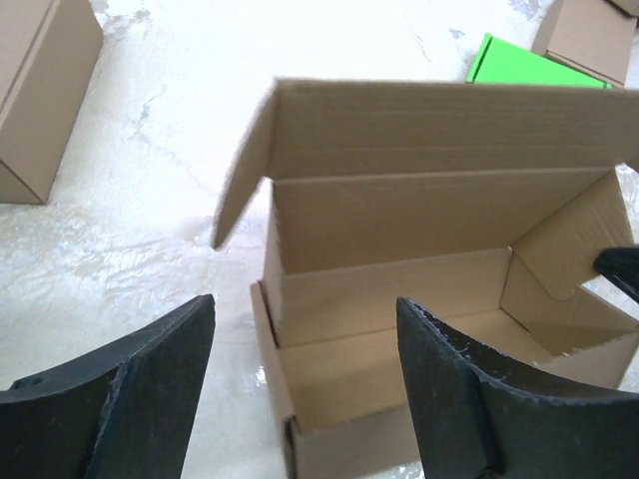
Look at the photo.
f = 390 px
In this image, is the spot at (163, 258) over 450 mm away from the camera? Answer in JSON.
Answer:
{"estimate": false}
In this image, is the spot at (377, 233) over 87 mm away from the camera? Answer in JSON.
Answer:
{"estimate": true}
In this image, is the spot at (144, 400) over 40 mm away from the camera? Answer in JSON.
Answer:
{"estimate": true}
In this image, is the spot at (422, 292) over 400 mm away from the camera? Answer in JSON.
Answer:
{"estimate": false}
